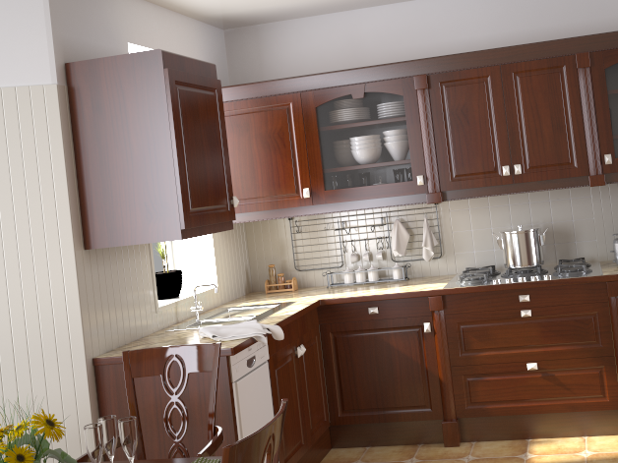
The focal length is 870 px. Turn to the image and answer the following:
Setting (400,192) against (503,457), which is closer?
(503,457)

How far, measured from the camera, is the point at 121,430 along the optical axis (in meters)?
2.15

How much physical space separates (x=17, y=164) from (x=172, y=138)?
62cm

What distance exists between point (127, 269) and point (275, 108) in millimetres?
1334

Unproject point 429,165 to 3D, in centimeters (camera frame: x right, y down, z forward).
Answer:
(64, -35, 458)

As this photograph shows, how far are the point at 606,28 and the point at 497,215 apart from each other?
1.23 metres

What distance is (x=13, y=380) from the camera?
359cm

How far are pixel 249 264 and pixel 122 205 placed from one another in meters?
1.87

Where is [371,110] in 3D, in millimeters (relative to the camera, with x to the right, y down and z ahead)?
(338, -656, 4680)

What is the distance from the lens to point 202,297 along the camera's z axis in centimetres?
476

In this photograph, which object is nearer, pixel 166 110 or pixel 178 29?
pixel 166 110

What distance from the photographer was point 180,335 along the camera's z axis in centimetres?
402

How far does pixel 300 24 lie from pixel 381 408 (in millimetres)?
2307

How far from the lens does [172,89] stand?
357 cm

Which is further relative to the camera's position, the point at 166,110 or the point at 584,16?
the point at 584,16

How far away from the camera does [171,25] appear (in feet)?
15.4

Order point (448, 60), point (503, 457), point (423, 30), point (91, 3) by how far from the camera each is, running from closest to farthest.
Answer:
point (91, 3), point (503, 457), point (448, 60), point (423, 30)

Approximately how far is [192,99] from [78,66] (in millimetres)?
479

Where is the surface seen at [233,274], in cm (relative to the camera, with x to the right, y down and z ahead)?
(-44, 25, 519)

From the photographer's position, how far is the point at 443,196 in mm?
4617

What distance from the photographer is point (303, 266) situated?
5344mm

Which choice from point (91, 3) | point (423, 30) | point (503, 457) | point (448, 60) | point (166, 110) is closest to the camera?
point (166, 110)

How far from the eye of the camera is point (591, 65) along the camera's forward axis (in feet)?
14.2
